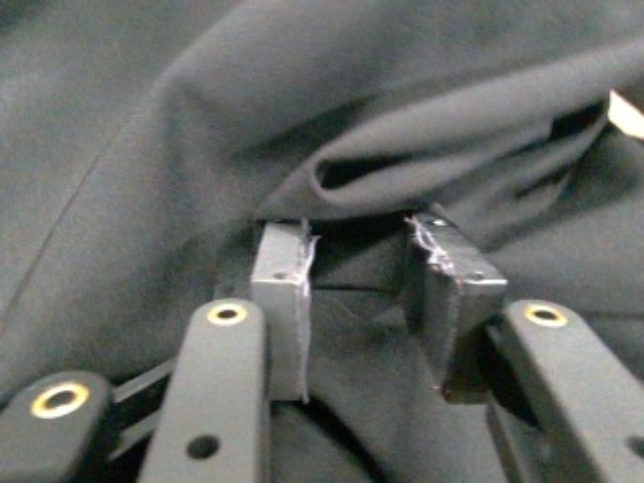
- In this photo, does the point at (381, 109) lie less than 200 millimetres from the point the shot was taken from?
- Yep
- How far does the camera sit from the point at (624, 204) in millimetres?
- About 147 millimetres from the camera.
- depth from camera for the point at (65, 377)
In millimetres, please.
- 62 millimetres or so.
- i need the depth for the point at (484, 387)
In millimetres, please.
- Somewhere near 84 millimetres.
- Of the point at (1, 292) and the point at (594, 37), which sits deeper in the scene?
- Probably the point at (594, 37).
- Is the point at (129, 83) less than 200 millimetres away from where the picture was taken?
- Yep
